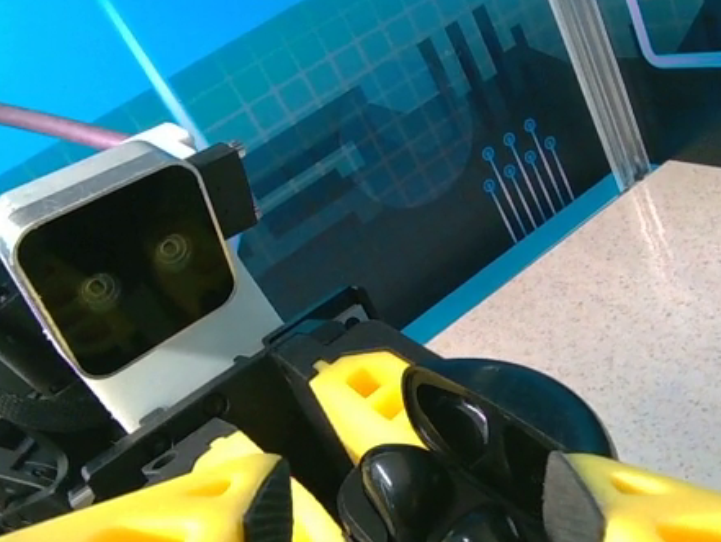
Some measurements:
Question: If a vertical line swept across the image from left to right, which would it hit last: the black earbud at pixel <409, 490> or the blue edge strip?
Answer: the blue edge strip

Question: If the black earbud at pixel <409, 490> were knocked directly away from the blue edge strip, would it slide toward the left or right edge of the picture?
Answer: left

Question: Does the black earbud at pixel <409, 490> fail to be nearer the lens than the blue edge strip?
Answer: no

Question: Suppose we store range-from-camera for the black earbud at pixel <409, 490> and the blue edge strip. Which gets the maximum of the two ranges, the black earbud at pixel <409, 490> or the blue edge strip?
Answer: the blue edge strip

